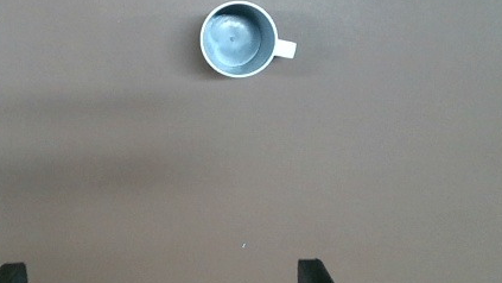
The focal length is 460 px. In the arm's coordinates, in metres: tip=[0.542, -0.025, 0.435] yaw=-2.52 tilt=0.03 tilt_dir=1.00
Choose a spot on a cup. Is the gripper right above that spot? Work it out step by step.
Cup: at (241, 42)
Spot straight below the gripper: (194, 103)
Offset right in the image ≈ 0.061 m
Offset up in the image ≈ 0.078 m
Image right, in the arm's axes = (cos(yaw), sin(yaw)) = (cos(-2.52), sin(-2.52)) = (-0.813, -0.582)
Image up, in the arm's axes = (-sin(yaw), cos(yaw)) = (0.582, -0.813)
Move = offset right × image right + offset up × image up = 0.061 × (-0.813, -0.582) + 0.078 × (0.582, -0.813) = (-0.004, -0.099) m
Goal = tip + move = (0.542, -0.025) + (-0.004, -0.099) = (0.538, -0.124) m
Distance to move = √((-0.004)² + (-0.099)²) = 0.099 m
Lined up (within 0.02 m)? 0.099 ≥ 0.02, so no
